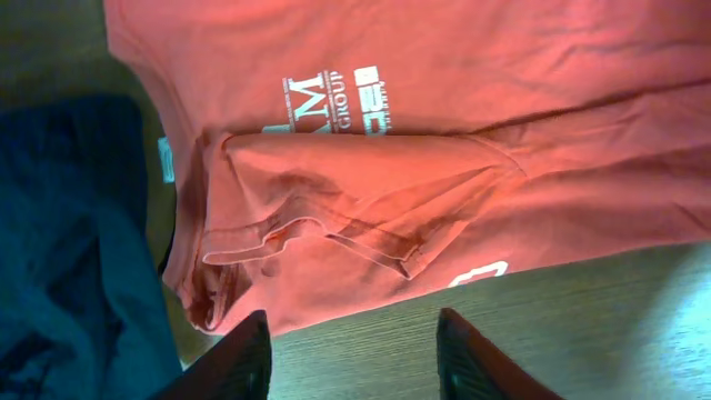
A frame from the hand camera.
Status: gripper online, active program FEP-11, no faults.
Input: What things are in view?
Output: Orange-red shirt, dark blue cloth, gripper fingers
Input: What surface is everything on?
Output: Everything is on a flat, dull grey-brown surface.
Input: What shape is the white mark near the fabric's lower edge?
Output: An angular, bracket-like outline
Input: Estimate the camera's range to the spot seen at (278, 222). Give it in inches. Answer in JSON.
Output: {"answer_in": 9.0}
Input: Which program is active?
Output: The active program is FEP-11.
